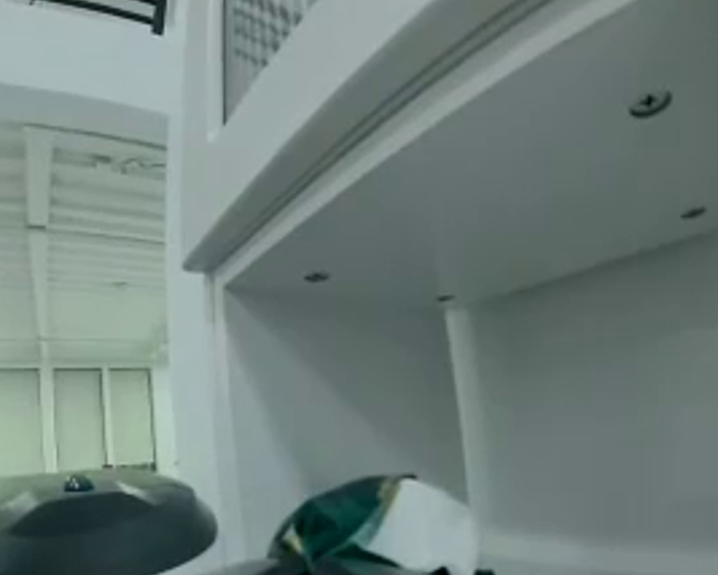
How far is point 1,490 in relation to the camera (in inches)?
15.92

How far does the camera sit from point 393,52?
12.4cm

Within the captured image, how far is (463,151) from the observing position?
0.479ft

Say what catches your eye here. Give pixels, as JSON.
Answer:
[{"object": "pack", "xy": [375, 522]}]

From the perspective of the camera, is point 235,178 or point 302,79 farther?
point 235,178

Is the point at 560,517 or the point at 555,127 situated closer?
the point at 555,127

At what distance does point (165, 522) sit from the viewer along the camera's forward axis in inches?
19.00

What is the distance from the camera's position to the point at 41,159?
163.5cm

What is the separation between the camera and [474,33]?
0.372ft

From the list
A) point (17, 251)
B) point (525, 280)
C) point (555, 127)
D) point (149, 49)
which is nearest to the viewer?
point (555, 127)

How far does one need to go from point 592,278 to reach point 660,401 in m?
0.10

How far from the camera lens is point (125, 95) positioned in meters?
1.40

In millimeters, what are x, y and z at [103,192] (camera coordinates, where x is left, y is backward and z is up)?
(1481, -2125, 615)

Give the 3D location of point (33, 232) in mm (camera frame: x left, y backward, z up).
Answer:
(2045, -2127, 432)

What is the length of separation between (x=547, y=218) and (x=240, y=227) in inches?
6.33

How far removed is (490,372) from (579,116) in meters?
0.27

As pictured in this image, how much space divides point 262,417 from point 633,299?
0.28 m

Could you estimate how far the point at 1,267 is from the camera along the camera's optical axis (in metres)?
2.38
